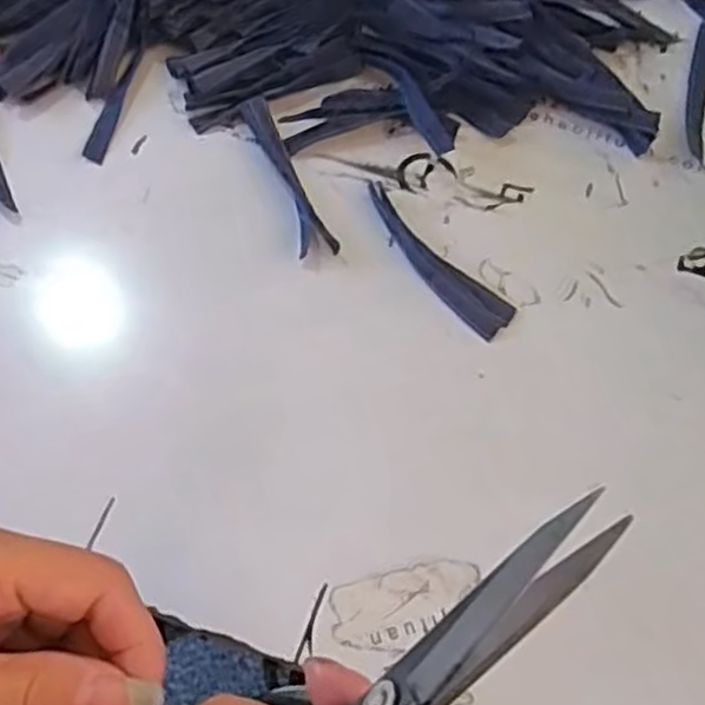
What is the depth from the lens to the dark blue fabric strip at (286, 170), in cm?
37.0
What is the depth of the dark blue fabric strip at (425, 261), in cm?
35.7
